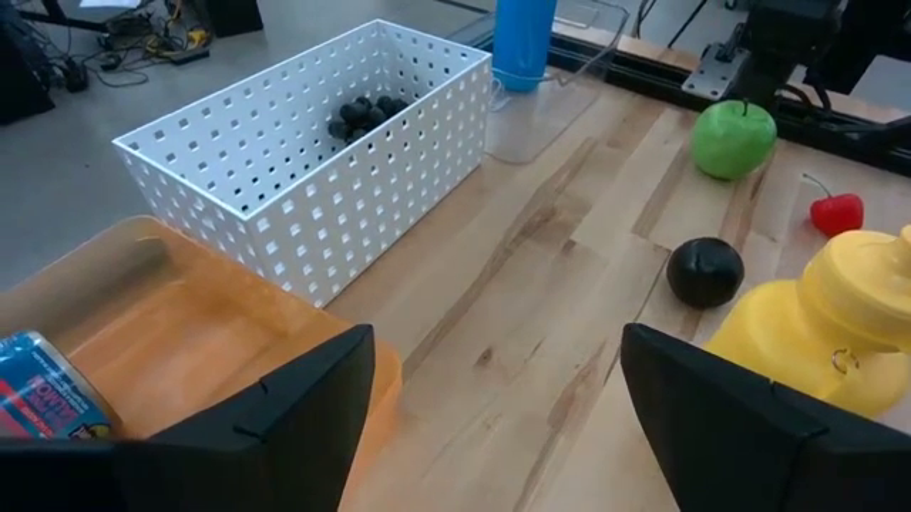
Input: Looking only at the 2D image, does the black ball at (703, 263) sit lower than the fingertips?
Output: no
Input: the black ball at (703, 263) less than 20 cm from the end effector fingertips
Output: no
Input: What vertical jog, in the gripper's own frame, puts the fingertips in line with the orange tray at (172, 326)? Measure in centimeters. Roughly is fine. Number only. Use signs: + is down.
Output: 11
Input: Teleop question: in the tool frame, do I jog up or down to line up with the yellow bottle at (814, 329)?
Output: down
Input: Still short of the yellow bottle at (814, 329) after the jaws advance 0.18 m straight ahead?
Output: no
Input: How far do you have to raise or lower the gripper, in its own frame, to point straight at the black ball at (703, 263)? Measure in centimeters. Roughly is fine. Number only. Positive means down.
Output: 7
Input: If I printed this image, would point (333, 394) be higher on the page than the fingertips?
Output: no
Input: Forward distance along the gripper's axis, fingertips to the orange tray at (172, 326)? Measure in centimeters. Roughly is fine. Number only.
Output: 22
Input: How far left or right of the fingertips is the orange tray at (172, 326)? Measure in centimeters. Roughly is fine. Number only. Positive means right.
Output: -23
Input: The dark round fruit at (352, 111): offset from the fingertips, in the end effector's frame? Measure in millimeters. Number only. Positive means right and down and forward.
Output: [-120, -38, 394]
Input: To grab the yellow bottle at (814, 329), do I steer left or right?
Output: right
